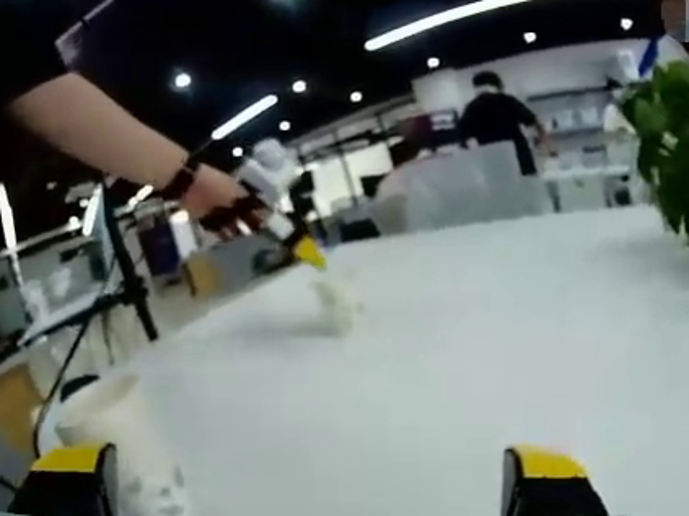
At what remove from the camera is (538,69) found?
3.788m

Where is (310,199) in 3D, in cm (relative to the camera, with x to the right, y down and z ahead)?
(-50.0, -88.7, 514.3)

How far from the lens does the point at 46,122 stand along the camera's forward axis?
0.847 ft

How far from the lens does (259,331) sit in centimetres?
58.2

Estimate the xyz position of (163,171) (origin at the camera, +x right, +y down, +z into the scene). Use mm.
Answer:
(-222, -115, 382)

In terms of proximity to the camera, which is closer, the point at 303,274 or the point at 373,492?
the point at 373,492

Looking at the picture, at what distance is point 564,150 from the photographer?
3.916 metres

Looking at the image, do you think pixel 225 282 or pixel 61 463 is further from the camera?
pixel 225 282

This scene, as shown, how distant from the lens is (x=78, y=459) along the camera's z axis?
66mm

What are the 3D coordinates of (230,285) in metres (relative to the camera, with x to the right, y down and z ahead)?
(-1.841, 0.432, 5.383)

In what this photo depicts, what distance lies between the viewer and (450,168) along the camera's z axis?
1152mm

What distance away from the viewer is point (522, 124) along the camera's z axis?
2003mm

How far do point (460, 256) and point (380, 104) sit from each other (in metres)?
5.512

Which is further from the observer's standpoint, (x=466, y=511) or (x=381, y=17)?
(x=381, y=17)

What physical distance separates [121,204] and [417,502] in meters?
6.351

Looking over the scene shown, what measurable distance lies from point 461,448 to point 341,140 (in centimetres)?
587.2

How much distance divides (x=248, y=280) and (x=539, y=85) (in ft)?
17.850

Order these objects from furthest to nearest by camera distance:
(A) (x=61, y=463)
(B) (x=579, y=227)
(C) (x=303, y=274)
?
(C) (x=303, y=274) > (B) (x=579, y=227) > (A) (x=61, y=463)

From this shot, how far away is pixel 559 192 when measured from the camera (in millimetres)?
2324

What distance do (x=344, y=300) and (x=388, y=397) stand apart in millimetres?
178

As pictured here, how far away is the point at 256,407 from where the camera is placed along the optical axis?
326 millimetres

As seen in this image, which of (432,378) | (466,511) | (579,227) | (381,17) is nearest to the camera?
(466,511)

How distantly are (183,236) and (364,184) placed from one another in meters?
3.046
